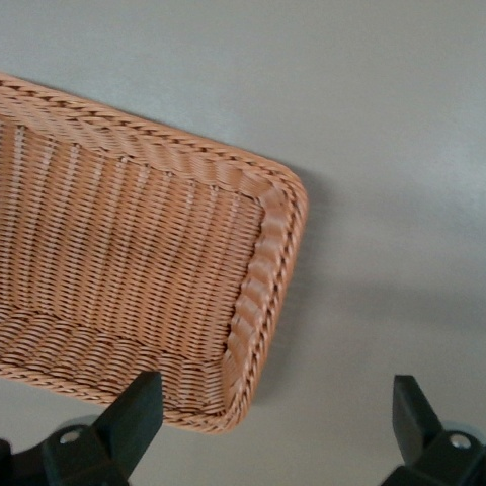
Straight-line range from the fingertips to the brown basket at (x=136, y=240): 26.3 centimeters.
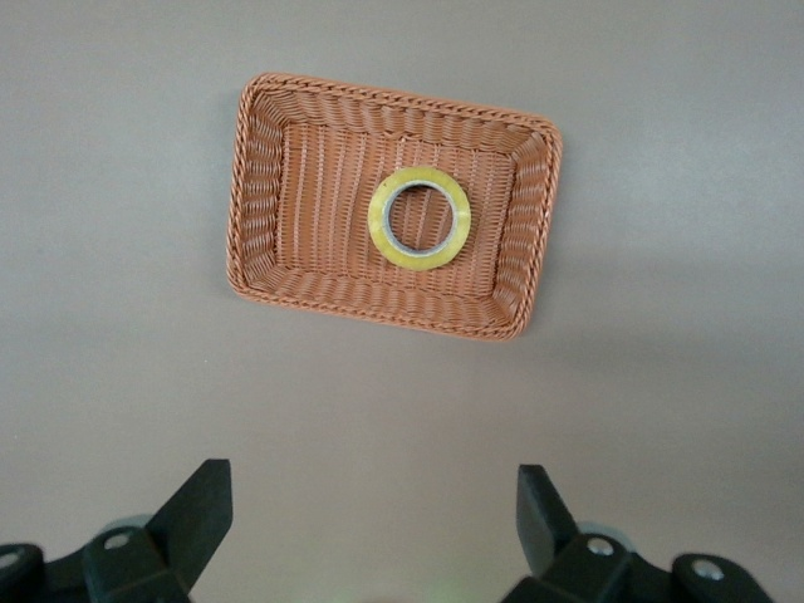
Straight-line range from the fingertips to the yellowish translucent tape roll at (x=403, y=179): 41.0 centimeters.
